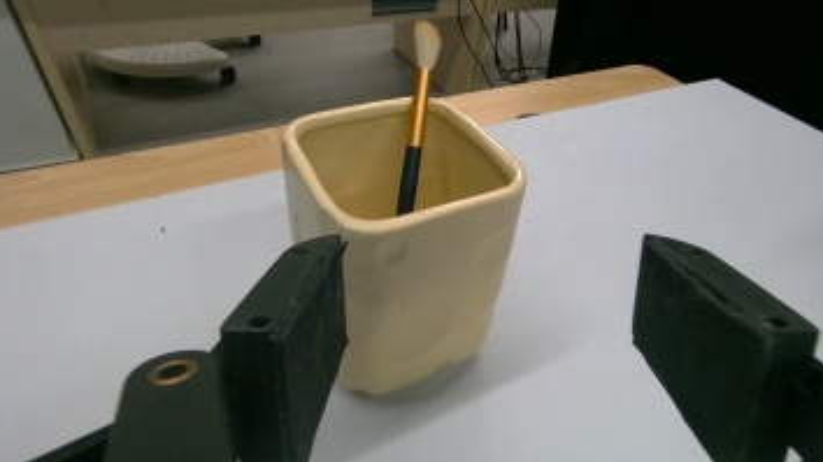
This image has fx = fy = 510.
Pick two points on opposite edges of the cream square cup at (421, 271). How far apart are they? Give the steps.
Actual size ≈ 12.8 cm
Opposite edges: (387, 100), (441, 368)
Size in the image = √((441 − 387)² + (368 − 100)²) = 273 px
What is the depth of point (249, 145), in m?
0.424
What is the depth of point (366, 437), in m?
0.224
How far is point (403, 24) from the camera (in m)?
2.003
